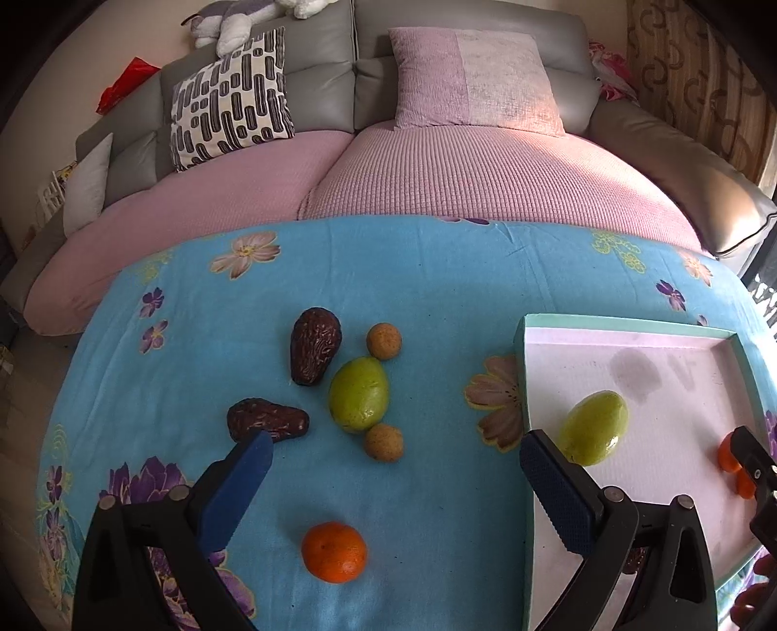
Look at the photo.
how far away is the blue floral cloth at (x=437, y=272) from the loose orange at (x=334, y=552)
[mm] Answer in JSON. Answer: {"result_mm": 230}
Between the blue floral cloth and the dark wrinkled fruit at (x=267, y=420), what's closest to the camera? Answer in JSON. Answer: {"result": "dark wrinkled fruit"}
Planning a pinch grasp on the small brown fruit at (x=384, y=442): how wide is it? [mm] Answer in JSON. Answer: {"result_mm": 23}
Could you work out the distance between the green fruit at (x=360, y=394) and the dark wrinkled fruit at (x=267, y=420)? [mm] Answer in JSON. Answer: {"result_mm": 63}
